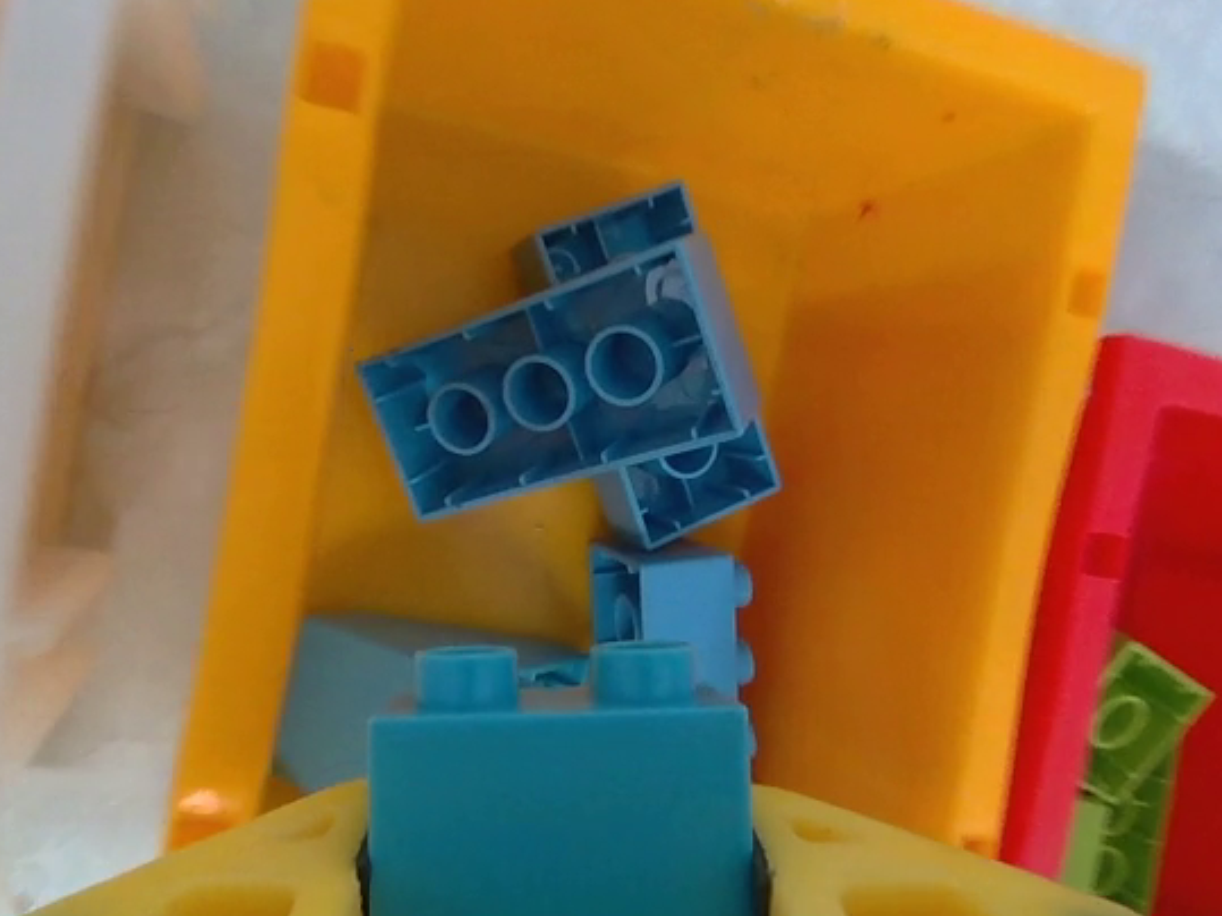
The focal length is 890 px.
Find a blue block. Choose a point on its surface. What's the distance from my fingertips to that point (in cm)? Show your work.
Where the fingertips would meet: pixel (565, 836), depth ≈ 9.3 cm
Blue block: pixel (563, 830), depth ≈ 7.1 cm
Ahead = object depth - fingertip depth = 7.1 - 9.3 = -2.2 cm
Right of the fingertips ≈ 0.0 cm
Down from the fingertips ≈ -0.9 cm
Straight-line distance = √(ahead² + right² + down²) = √((-2.2)² + 0.0² + (-0.9)²) = 2.4 cm
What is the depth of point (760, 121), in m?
0.145
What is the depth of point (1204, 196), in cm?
23.7
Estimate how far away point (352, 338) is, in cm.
17.1
